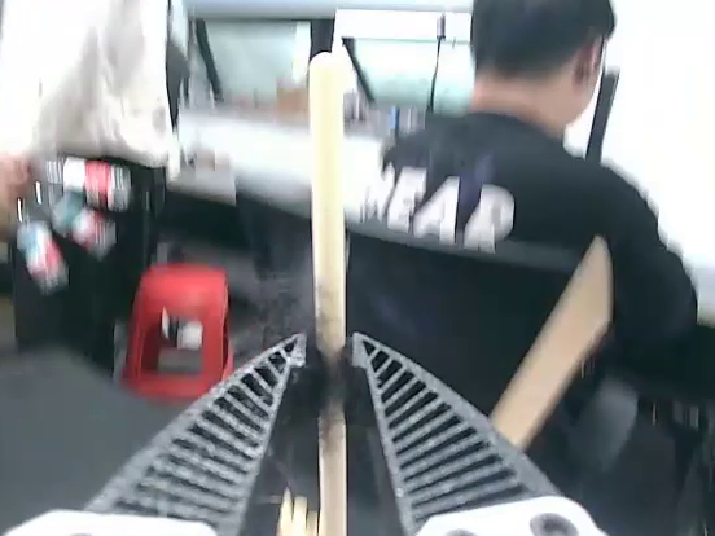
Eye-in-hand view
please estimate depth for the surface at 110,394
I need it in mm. Roughly 577 mm from the viewpoint.
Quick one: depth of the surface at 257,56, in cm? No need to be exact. Its depth is about 238 cm.
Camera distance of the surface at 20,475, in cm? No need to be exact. That's 47 cm.
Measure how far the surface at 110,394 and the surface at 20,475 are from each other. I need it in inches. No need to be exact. That's roughly 5 in.
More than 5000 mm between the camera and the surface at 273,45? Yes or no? no
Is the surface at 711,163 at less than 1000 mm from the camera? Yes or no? no
